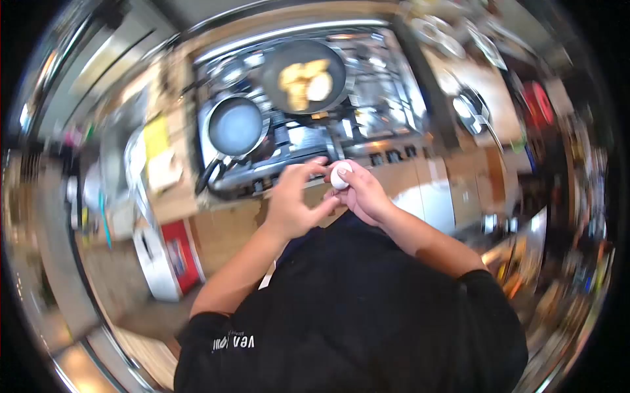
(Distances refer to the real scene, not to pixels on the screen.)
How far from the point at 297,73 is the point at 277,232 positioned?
1.614ft

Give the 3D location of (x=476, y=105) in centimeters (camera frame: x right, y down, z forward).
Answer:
(59.8, -32.7, 48.6)

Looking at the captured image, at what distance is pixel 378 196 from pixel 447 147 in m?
0.526

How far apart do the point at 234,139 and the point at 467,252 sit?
0.658 m

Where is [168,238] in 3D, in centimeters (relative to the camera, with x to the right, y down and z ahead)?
(-101.7, 30.4, 117.1)

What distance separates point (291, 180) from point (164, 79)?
2.247 ft

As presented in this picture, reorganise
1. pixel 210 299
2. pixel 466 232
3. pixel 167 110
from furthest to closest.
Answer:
pixel 466 232 > pixel 167 110 > pixel 210 299

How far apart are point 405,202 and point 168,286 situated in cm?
184.2

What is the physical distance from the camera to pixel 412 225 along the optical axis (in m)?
0.337

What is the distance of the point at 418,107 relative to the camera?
23.49 inches

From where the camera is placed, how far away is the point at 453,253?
0.307m

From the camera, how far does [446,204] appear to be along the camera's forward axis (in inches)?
55.50

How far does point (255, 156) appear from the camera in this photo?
675mm

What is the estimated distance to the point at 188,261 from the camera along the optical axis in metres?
1.326

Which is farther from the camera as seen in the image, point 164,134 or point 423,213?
point 423,213

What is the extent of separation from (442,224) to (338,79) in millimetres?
1462

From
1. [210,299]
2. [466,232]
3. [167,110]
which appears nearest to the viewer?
[210,299]

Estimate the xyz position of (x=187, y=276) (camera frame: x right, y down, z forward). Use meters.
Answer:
(-0.936, 0.612, 1.237)

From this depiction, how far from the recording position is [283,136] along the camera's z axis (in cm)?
62.3

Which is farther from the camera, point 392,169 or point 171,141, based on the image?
point 392,169

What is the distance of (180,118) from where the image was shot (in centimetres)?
55.3

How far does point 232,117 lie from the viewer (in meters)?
0.564

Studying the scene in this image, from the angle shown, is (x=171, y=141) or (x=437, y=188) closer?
(x=171, y=141)
